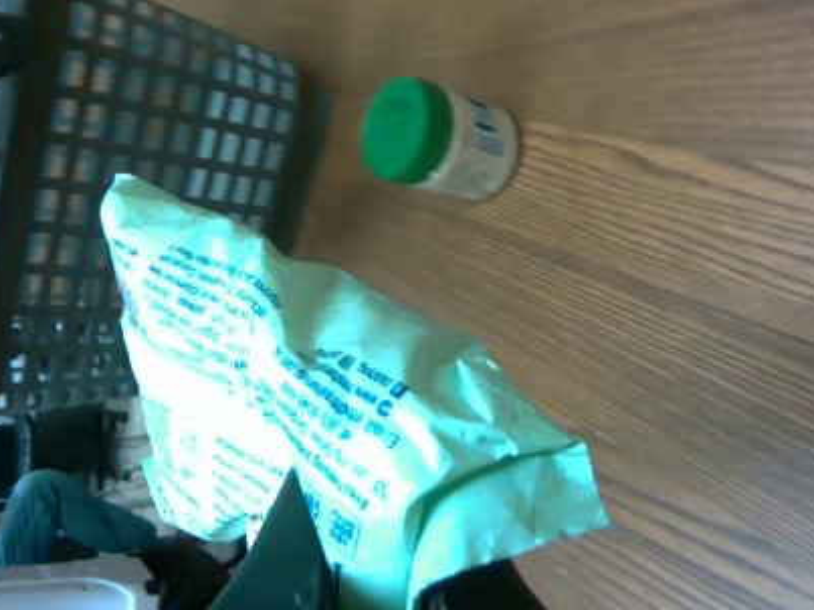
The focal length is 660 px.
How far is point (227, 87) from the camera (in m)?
0.560
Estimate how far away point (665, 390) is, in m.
0.334
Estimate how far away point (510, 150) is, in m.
0.426
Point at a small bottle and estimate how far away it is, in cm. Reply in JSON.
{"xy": [439, 138], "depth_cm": 38.9}
